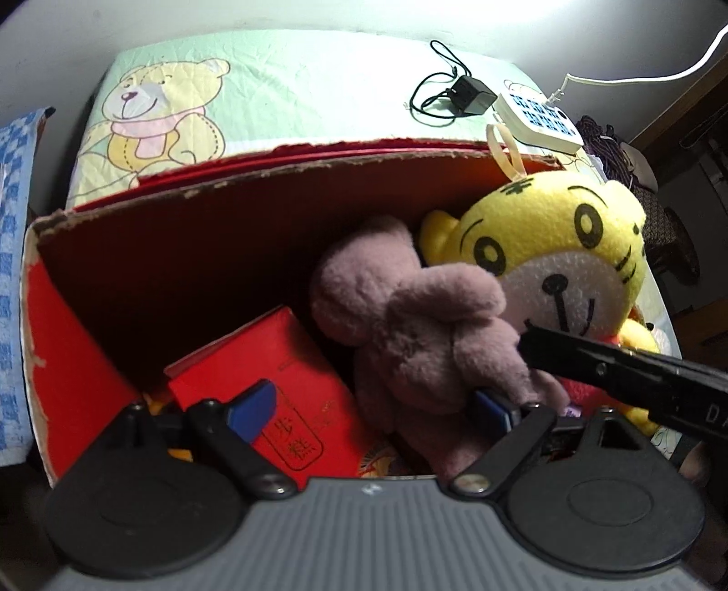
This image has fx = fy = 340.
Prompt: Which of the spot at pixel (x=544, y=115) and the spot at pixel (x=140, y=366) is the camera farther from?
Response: The spot at pixel (x=544, y=115).

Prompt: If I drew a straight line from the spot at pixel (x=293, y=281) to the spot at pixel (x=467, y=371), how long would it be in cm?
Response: 11.3 centimeters.

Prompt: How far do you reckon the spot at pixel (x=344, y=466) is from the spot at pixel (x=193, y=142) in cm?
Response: 29.3 centimeters.

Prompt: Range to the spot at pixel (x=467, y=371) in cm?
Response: 13.4 centimeters.

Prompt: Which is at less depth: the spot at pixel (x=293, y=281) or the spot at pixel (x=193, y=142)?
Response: The spot at pixel (x=293, y=281).

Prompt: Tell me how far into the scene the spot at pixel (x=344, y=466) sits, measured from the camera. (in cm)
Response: 15.8 centimeters.

